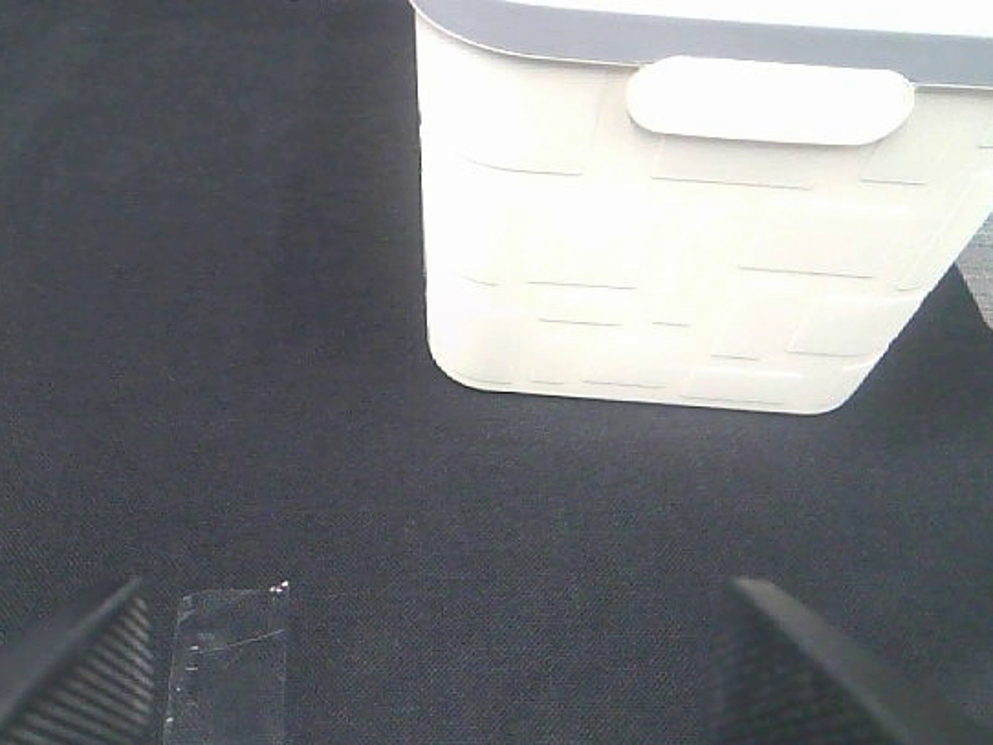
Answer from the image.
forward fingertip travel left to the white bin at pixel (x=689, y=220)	24.8 centimeters
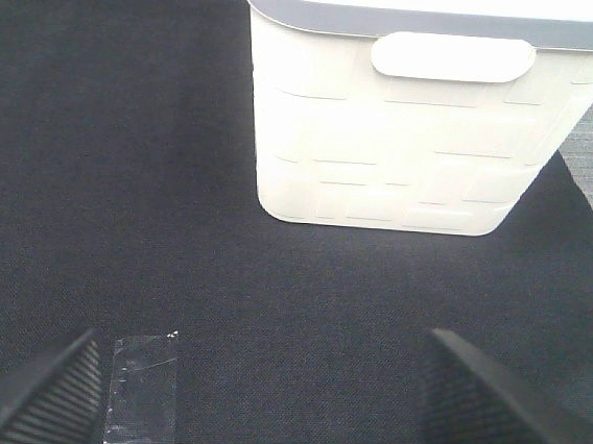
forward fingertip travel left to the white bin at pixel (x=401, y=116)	24.4 centimeters
